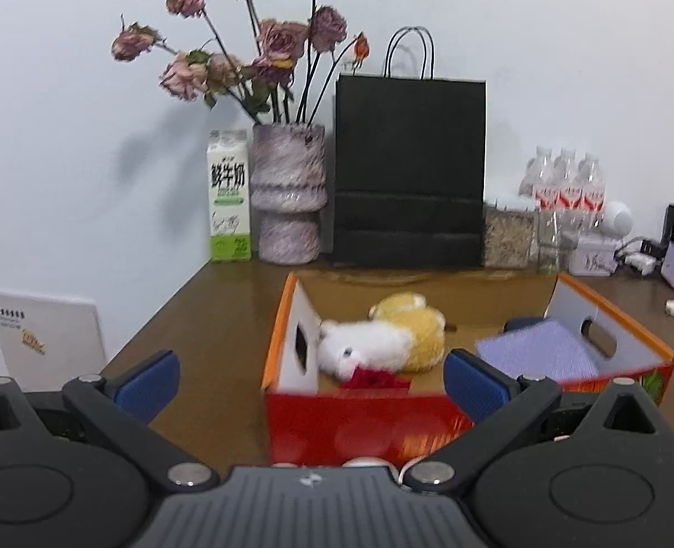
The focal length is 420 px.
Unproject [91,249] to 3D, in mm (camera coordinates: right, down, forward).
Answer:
(-569, -50, 845)

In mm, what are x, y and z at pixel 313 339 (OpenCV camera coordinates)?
(-23, 66, 415)

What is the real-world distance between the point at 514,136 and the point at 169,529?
84.8 centimetres

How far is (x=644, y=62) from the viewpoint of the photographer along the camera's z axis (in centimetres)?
66.2

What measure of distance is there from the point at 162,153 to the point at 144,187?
0.085 m

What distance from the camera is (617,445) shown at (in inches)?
2.37

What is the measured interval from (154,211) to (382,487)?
86.7cm

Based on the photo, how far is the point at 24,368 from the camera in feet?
3.152

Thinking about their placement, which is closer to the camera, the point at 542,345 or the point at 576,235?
the point at 542,345

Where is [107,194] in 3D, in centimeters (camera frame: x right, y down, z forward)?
(-50.5, -17.2, 80.4)

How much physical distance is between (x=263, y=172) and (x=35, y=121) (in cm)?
63.1

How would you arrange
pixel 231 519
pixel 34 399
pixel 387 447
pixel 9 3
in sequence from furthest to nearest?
1. pixel 9 3
2. pixel 387 447
3. pixel 34 399
4. pixel 231 519

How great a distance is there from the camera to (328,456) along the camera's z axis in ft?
0.849

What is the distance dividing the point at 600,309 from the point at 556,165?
1.556 feet

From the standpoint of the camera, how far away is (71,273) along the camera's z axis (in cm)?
86.6

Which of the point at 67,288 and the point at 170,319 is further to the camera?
the point at 67,288

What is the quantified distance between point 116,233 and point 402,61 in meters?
0.704

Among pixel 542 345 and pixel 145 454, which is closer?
pixel 145 454

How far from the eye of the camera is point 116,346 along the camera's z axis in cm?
92.3

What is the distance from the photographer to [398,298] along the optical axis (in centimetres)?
43.2

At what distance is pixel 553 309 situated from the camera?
1.513 ft

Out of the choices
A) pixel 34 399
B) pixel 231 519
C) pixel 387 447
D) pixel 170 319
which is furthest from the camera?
pixel 170 319

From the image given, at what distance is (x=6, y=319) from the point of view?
2.995 feet
